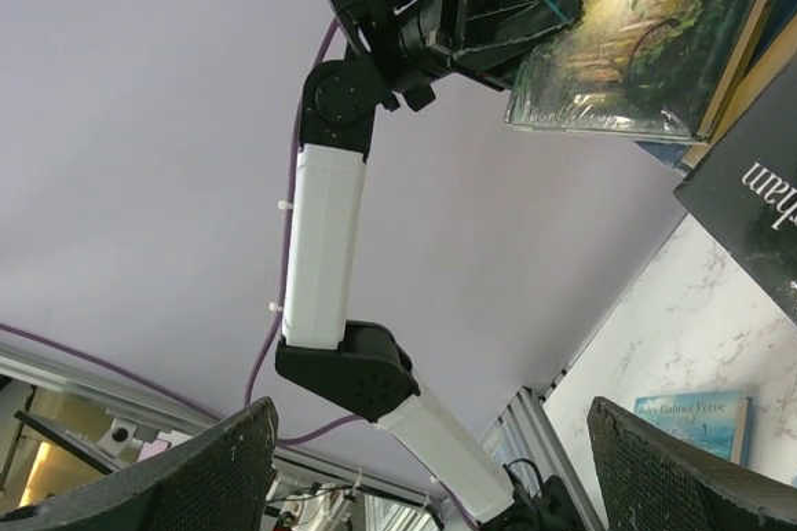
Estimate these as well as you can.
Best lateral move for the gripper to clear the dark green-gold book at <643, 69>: left.
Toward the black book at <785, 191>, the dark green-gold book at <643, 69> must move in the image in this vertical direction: down.
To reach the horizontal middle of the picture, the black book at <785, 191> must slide left.
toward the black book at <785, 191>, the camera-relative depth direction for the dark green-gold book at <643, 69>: closer
